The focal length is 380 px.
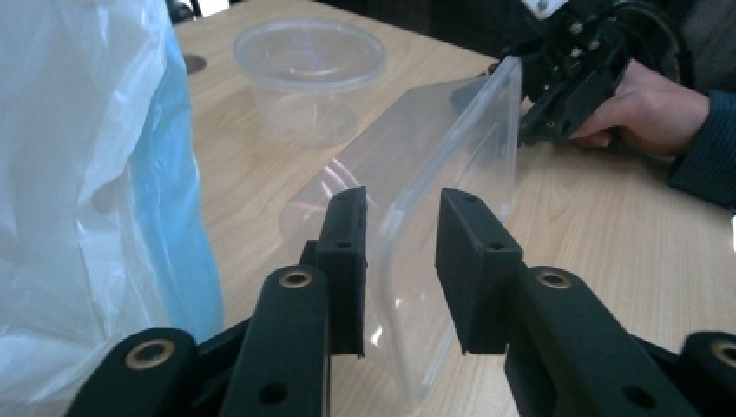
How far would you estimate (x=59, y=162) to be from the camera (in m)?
0.081

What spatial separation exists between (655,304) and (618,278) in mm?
24

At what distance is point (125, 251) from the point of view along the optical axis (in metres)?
0.097

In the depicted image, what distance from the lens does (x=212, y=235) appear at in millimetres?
248

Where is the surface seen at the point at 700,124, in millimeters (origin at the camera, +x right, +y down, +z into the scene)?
(250, -64, 281)

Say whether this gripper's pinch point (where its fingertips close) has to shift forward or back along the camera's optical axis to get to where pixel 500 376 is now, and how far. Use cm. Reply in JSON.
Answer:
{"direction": "forward", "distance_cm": 8.6}

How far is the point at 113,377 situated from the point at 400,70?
16.64 inches

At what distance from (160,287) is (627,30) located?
0.331 metres

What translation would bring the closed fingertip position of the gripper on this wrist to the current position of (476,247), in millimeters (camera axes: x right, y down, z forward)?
(13, 0, -36)

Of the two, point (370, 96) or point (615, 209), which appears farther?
point (370, 96)

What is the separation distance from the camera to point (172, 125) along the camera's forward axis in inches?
5.19

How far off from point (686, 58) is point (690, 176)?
9.2 cm

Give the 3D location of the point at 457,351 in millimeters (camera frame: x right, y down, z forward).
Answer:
(49, 78, 207)

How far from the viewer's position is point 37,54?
7.2 cm

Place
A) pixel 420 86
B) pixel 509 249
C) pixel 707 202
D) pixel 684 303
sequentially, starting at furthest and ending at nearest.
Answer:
1. pixel 420 86
2. pixel 707 202
3. pixel 684 303
4. pixel 509 249

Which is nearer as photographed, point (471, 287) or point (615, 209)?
point (471, 287)

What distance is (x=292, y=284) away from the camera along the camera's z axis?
7.1cm

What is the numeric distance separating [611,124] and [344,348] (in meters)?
0.301

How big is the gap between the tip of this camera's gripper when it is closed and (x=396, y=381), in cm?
11.1

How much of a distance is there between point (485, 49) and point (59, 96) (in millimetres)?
1309

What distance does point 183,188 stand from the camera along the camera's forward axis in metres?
0.129

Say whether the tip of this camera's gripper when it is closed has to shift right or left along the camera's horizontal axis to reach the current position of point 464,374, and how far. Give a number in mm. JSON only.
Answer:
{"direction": "right", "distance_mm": 41}

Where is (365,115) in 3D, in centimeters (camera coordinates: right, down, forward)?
(-0.3, -8.9, 35.9)

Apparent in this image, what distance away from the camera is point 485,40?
119.5cm

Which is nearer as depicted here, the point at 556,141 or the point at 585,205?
the point at 556,141

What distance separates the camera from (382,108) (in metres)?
0.368

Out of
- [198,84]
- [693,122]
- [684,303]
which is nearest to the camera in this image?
[684,303]
